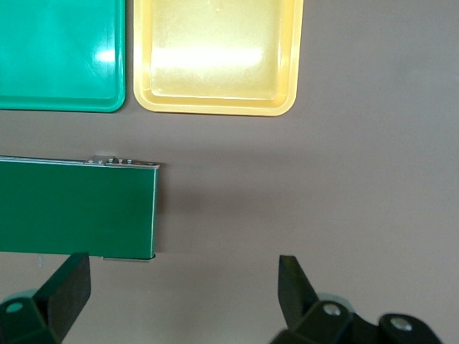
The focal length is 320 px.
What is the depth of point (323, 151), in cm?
56.6
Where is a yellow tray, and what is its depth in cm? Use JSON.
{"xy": [218, 27], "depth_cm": 53.0}
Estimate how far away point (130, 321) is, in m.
0.607
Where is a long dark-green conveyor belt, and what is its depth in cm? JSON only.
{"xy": [43, 203], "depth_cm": 49.7}
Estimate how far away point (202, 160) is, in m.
0.563
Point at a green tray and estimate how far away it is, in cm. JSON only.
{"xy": [43, 24], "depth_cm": 52.3}
